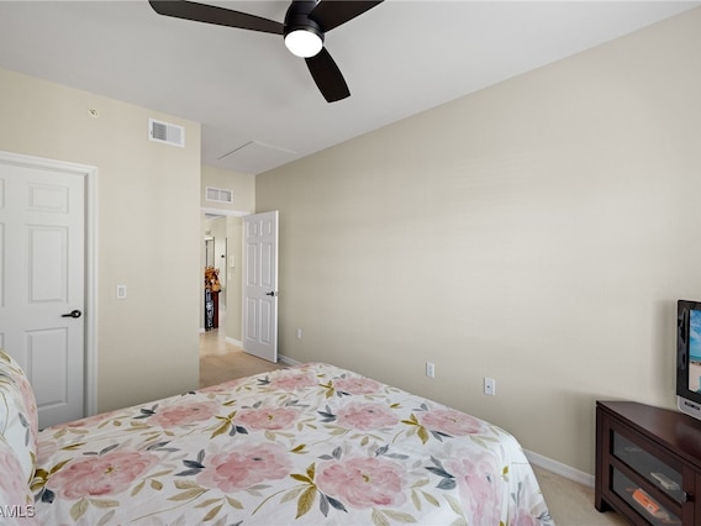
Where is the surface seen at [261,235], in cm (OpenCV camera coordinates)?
(-125, -39, 473)

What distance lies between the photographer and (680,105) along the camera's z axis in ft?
6.03

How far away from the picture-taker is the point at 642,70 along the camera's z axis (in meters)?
1.95

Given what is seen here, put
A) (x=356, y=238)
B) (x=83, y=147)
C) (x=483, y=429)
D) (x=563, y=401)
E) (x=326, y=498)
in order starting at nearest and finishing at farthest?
(x=326, y=498)
(x=483, y=429)
(x=563, y=401)
(x=83, y=147)
(x=356, y=238)

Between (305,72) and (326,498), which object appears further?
(305,72)

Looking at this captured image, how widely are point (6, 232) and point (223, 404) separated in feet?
6.98

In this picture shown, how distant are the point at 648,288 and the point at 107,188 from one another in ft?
12.5

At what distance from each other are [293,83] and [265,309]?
3003 mm

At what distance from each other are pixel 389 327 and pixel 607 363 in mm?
1697

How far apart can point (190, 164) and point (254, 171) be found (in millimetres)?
1751

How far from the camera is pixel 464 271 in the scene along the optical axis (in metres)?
2.70

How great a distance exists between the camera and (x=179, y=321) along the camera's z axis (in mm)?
3134

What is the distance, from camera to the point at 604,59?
6.81 feet

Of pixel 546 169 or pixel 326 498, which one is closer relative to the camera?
pixel 326 498

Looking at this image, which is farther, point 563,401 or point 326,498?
point 563,401

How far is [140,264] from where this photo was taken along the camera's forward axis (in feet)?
9.54

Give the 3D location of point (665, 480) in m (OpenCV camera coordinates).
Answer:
(1.42, 0.98, 1.56)

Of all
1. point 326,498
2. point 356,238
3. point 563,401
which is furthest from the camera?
point 356,238

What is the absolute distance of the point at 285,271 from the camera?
455 centimetres

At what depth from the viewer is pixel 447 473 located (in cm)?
118

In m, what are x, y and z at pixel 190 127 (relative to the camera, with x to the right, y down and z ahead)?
(-1.51, -1.27, 3.18)

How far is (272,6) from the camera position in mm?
1794

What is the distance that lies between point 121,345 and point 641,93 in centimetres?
400
